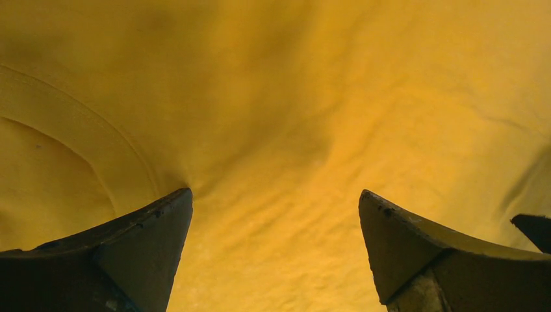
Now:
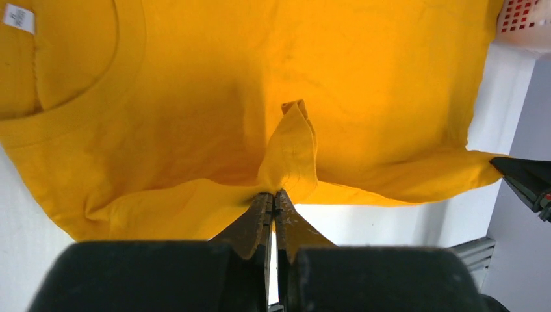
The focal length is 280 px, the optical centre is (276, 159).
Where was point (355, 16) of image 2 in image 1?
[504, 75]
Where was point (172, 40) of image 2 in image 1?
[216, 132]
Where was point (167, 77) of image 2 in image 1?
[202, 185]
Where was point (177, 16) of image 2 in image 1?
[230, 93]
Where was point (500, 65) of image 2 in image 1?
out of view
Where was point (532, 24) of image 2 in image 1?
out of view
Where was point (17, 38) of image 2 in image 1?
out of view
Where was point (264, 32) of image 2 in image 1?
[365, 108]
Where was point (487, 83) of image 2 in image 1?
out of view
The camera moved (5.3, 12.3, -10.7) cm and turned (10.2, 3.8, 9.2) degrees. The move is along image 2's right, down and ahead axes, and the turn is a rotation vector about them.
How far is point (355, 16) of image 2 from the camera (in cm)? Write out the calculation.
Same point in image 1: (504, 75)
Lens distortion: small
Corrected for the turn = (504, 75) rotated by (-10.2, -3.8, -9.2) degrees = (455, 99)
Disparity in x = 455 - 355 = 100 px
Pixels from centre = 455 - 276 = 179 px
Depth = (focal length * move right - pixels from centre * move ahead) / disparity = (280 * 5.3 - 179 * (-10.7)) / 100 = (1484 - (-1915.3)) / 100 = 3399.3 / 100 = 34.0 cm
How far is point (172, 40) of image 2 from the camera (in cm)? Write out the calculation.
Same point in image 1: (216, 132)
Lens distortion: small
Corrected for the turn = (216, 132) rotated by (-10.2, -3.8, -9.2) degrees = (197, 193)
Disparity in y = 193 - 40 = 153 px
Pixels from centre = 193 - 159 = 34 px
Depth = (focal length * move down - pixels from centre * move ahead) / disparity = (280 * 12.3 - 34 * (-10.7)) / 153 = (3444 - (-363.8)) / 153 = 3807.8 / 153 = 24.9 cm
